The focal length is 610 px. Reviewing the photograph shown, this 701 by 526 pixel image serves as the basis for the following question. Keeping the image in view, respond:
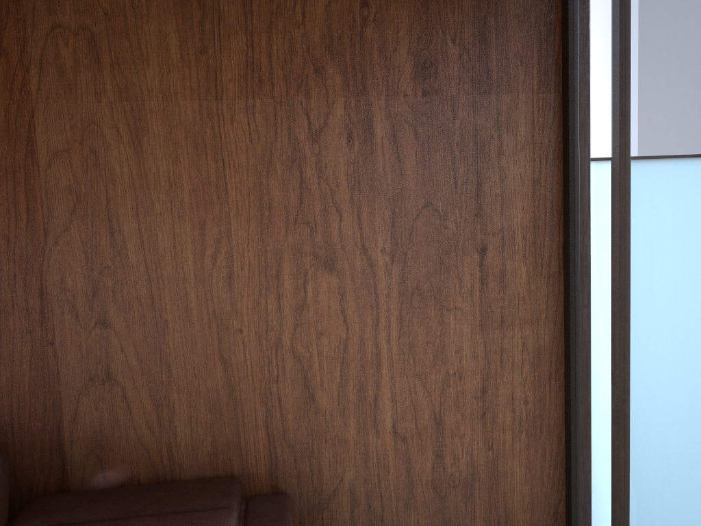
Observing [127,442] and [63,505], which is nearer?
[63,505]

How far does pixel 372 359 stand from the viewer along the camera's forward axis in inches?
80.0

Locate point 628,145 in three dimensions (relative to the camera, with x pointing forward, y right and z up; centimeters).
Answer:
(170, 75, 34)

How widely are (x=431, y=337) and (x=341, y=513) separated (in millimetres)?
674

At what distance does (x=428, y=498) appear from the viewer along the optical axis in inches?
82.9

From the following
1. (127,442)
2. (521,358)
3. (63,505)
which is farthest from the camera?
(521,358)

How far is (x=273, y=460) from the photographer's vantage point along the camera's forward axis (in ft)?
6.62

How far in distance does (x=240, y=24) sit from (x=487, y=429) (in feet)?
5.12

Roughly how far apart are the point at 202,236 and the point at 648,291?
51.9 inches

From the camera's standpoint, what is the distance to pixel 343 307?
78.8 inches

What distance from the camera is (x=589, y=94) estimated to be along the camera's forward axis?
189 cm

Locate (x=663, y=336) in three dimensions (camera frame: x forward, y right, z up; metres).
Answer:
(1.59, 0.79, -0.18)

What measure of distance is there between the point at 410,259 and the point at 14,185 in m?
1.24

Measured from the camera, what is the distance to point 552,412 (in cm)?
214

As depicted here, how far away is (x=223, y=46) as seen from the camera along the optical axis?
187cm

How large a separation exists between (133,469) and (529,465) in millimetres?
1342

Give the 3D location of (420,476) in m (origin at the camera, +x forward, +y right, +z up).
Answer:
(2.09, 0.21, -0.72)

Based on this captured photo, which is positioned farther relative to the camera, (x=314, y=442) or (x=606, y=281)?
(x=314, y=442)

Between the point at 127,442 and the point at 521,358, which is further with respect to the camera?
the point at 521,358

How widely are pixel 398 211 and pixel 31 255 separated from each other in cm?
115

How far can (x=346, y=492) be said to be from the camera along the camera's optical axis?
2.06 m

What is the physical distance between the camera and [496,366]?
209 centimetres

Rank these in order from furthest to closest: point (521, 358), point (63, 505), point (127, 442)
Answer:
point (521, 358)
point (127, 442)
point (63, 505)
